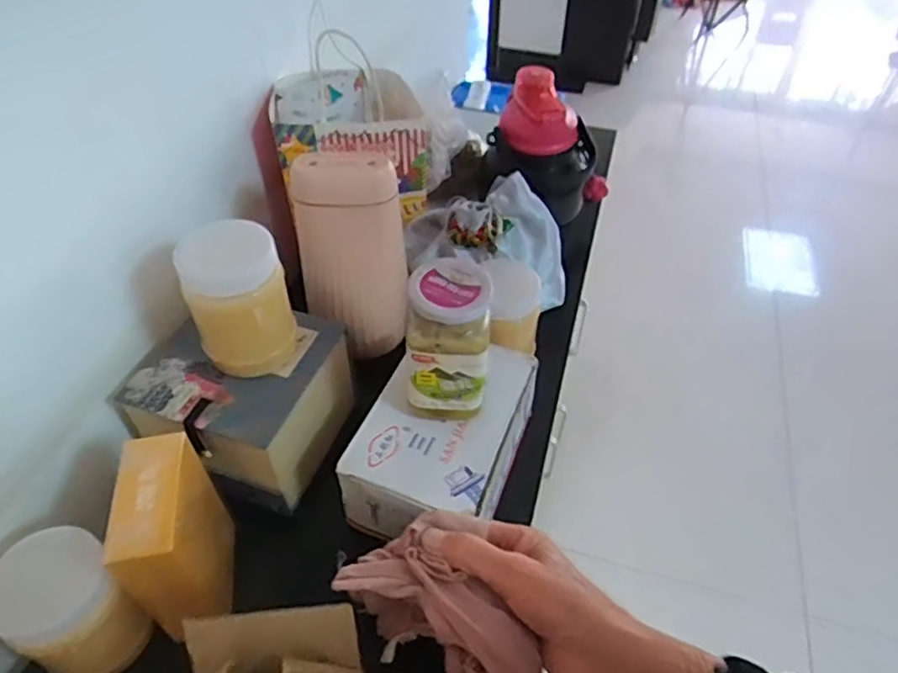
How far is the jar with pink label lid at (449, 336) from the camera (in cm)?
48.6
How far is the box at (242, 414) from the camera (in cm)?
55.2
